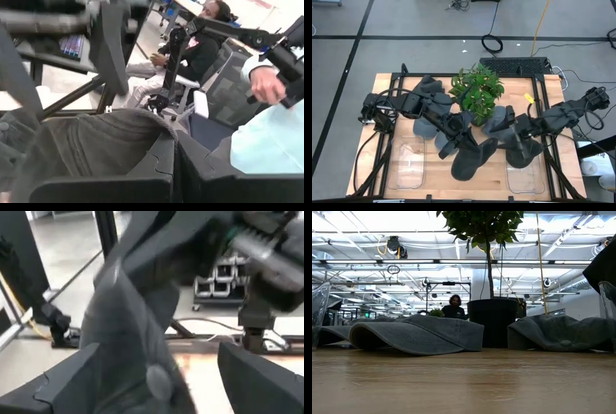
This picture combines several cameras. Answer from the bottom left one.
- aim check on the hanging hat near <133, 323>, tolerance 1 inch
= Yes
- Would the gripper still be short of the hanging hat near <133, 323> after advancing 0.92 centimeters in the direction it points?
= Yes
